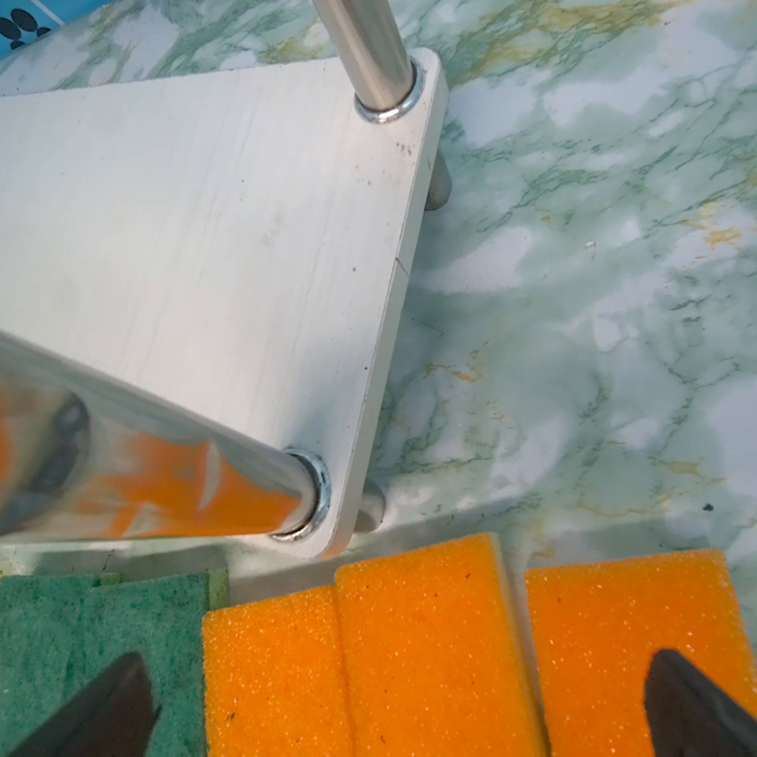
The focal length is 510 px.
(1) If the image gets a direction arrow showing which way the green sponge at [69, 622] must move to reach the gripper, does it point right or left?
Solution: right
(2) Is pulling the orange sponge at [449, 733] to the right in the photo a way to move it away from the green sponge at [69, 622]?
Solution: yes
